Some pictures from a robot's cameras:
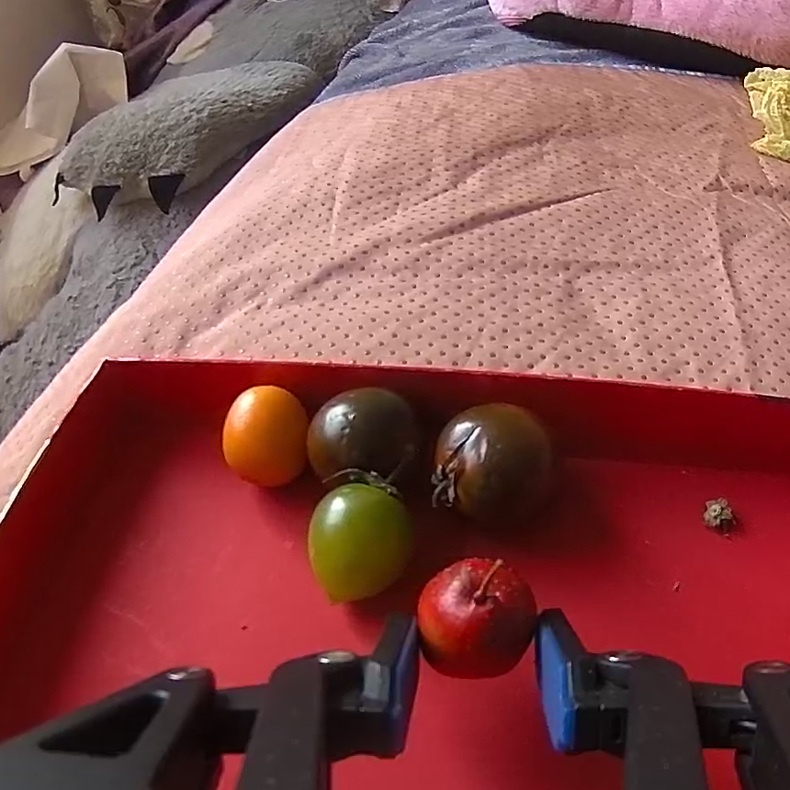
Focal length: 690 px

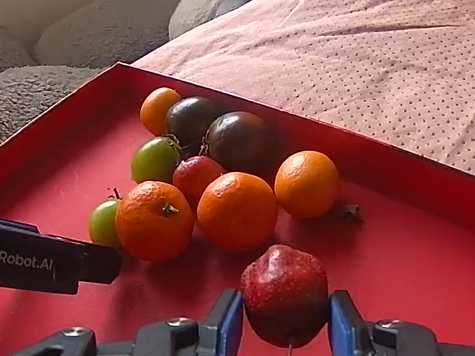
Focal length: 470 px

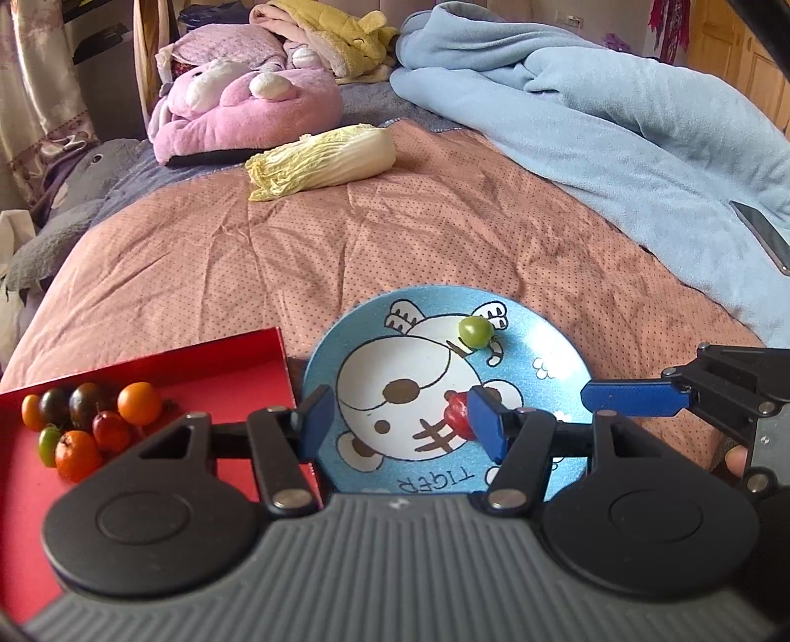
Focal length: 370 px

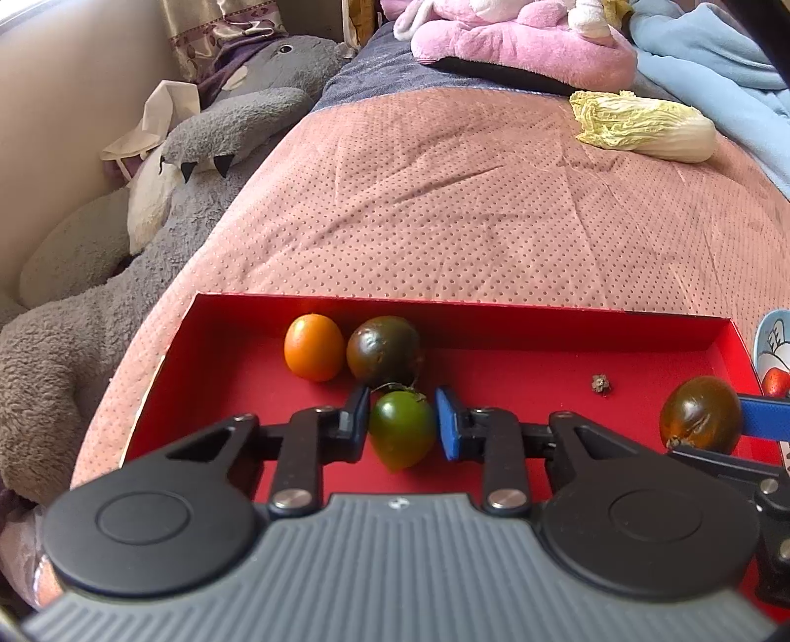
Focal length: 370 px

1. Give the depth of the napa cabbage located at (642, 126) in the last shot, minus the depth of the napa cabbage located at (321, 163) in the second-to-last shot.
-0.128 m
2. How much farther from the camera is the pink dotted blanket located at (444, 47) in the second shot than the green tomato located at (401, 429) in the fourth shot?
0.209 m
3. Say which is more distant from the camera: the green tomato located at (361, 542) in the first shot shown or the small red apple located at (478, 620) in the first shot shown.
the green tomato
